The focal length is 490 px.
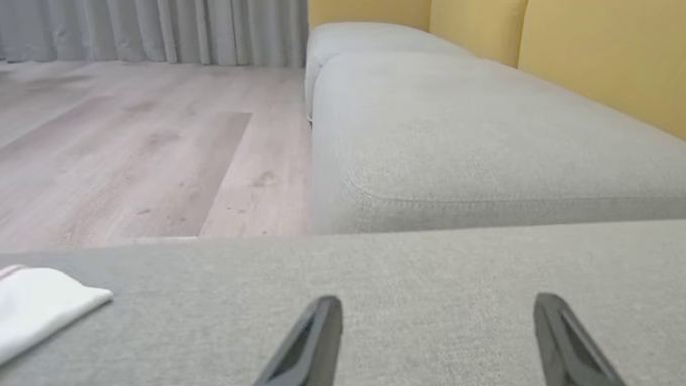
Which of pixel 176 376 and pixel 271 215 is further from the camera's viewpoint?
pixel 271 215

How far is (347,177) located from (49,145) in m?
1.603

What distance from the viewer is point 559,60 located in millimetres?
1246

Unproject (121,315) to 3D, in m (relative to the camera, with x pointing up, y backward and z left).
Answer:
(-0.056, -0.235, 0.099)

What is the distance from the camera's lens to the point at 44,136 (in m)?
1.937

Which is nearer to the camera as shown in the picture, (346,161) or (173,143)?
(346,161)

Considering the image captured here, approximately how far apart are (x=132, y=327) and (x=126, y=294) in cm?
3.7

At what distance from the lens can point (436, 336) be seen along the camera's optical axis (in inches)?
8.02

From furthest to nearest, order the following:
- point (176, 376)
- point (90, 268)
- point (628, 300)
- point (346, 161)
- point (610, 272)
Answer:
point (346, 161) → point (90, 268) → point (610, 272) → point (628, 300) → point (176, 376)

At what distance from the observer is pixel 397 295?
0.240m

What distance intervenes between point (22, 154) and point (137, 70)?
1.665 metres

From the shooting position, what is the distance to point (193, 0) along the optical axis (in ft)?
11.449

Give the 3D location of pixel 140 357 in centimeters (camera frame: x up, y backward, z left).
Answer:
(-6.6, -20.3, 8.0)

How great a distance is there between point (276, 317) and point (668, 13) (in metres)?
0.939

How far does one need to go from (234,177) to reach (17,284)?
1324 millimetres

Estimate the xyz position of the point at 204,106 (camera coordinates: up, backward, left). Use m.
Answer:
(0.378, -2.439, 0.604)

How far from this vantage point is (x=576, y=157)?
0.558 metres

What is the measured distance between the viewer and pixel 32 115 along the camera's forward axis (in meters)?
2.226

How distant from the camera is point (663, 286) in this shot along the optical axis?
0.236m

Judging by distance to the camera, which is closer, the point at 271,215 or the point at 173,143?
the point at 271,215

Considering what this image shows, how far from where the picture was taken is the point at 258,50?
11.839 ft

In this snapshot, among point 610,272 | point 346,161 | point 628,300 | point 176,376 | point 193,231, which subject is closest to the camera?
point 176,376

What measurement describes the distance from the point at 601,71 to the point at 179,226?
1019mm
